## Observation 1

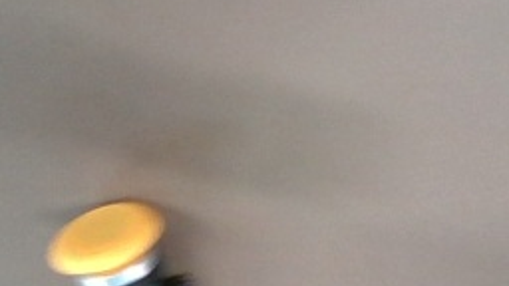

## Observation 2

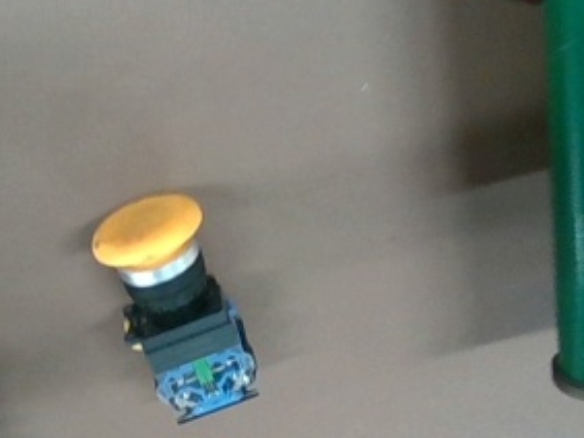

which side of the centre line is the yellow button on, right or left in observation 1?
Left

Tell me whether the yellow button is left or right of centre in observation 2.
Left

